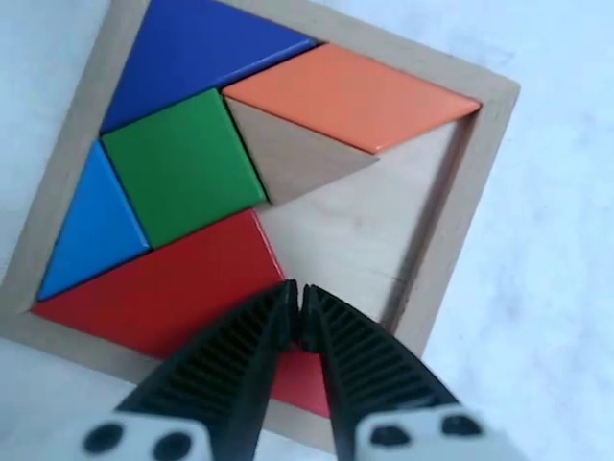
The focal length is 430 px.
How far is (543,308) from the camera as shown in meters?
0.155

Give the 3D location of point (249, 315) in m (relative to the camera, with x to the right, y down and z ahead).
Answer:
(-0.017, 0.022, 0.114)

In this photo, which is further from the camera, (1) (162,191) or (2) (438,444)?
(1) (162,191)

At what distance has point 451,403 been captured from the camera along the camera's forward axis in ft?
0.270

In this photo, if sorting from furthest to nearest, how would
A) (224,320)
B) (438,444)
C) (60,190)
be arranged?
(60,190), (224,320), (438,444)

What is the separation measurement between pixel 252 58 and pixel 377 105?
1.72 inches

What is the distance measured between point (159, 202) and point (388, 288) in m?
0.080

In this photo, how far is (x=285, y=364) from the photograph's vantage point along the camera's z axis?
14.2cm

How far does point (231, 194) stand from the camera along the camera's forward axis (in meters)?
0.140

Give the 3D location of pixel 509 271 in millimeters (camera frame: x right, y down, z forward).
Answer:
(69, 14, 153)

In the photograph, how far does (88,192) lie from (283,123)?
6.6 cm

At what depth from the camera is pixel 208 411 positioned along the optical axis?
0.082 meters

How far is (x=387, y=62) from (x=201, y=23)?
0.062m

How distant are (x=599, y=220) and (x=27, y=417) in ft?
0.685

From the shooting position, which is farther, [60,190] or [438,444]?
[60,190]

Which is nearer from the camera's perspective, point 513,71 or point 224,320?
point 224,320

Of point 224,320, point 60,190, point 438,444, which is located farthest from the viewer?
point 60,190

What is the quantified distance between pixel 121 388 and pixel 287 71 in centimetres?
11.8

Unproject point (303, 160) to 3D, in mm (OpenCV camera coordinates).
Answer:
(-4, -23, 141)

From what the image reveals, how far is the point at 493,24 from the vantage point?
157 millimetres

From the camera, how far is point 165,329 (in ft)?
0.455

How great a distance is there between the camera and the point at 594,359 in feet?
0.508

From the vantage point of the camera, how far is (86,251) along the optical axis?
0.137 m
